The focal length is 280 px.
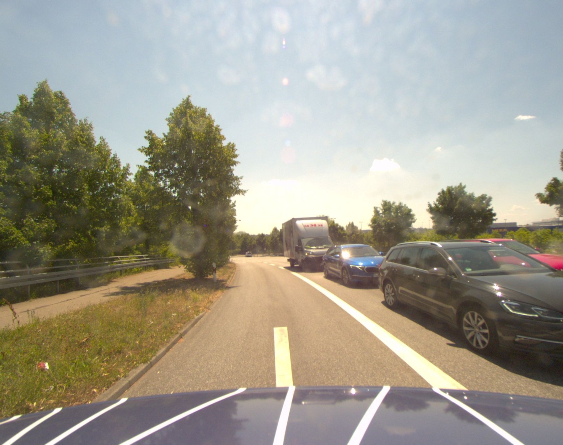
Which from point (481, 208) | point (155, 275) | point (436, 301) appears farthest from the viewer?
point (481, 208)

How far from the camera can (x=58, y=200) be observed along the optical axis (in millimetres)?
11613

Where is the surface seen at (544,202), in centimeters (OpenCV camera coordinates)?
(1956, -146, 2017)

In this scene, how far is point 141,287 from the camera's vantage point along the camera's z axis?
39.5 ft

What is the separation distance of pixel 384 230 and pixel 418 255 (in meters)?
43.2

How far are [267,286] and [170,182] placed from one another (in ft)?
21.4

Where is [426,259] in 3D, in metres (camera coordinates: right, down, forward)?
(2.75, 0.72, 5.14)

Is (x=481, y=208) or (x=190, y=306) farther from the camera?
(x=481, y=208)

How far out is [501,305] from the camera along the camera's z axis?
3146 millimetres

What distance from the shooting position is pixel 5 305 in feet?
28.1

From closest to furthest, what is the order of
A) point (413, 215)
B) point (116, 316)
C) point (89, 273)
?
point (116, 316)
point (89, 273)
point (413, 215)

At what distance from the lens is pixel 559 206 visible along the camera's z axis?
21186 mm

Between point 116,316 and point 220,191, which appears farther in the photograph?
point 220,191

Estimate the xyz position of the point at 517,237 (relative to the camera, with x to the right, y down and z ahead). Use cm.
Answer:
(3549, 222, 4049)

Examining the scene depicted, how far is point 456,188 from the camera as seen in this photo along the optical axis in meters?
33.0

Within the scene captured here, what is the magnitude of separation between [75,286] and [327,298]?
33.2 ft

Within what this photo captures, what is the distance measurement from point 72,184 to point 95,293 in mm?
4892

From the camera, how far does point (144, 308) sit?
20.8ft

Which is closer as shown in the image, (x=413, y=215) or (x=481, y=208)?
(x=481, y=208)

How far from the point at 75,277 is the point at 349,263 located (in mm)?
10756

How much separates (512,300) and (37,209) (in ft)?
44.2

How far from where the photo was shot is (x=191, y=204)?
1222 cm

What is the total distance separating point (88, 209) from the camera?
11587 mm
